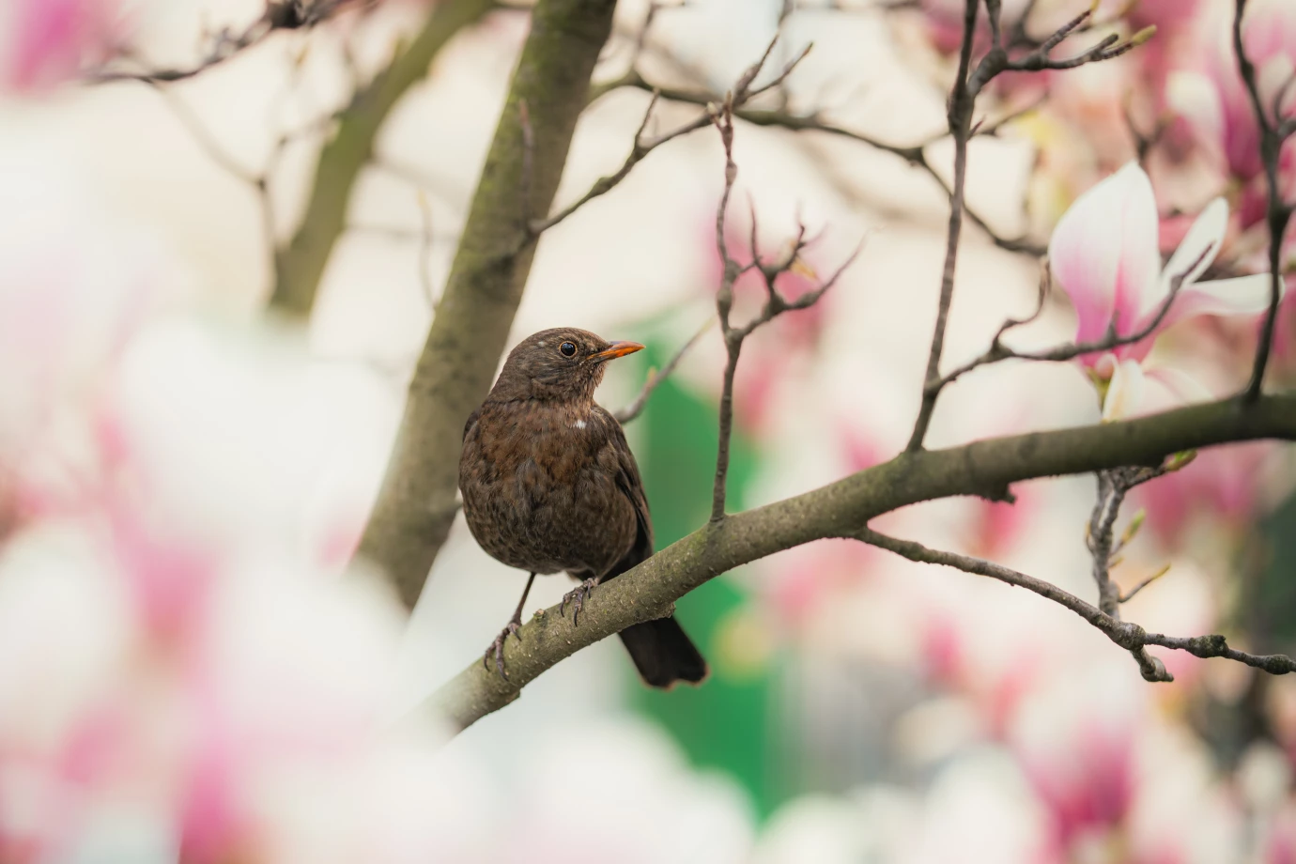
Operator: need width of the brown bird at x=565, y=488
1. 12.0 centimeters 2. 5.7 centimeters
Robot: 1.
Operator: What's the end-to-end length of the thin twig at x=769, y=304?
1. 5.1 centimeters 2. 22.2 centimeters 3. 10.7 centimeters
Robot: 2.
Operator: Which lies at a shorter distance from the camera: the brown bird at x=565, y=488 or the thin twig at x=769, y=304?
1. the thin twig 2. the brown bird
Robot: 1.
